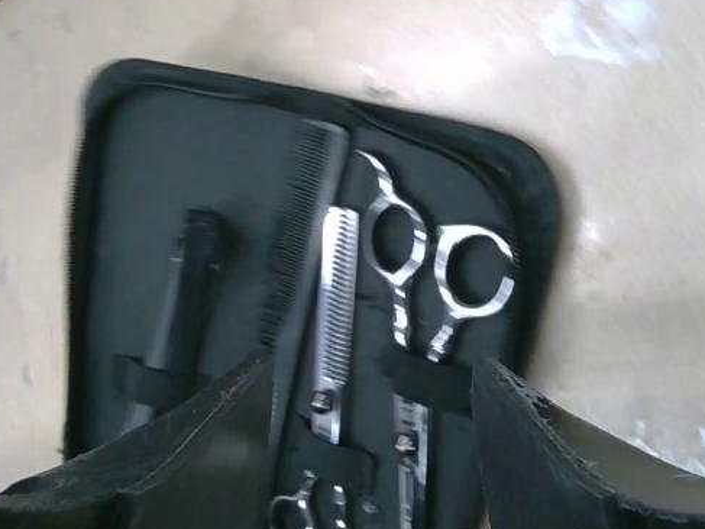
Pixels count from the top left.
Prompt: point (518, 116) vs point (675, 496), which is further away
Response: Point (518, 116).

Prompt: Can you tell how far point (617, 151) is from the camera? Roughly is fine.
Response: Approximately 17 cm.

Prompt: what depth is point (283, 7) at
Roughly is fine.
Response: Approximately 24 cm.

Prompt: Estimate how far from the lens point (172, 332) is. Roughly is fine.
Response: Approximately 26 cm.

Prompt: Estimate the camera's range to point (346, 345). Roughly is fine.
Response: Approximately 23 cm.

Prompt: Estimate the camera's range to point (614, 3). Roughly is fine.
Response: Approximately 16 cm.

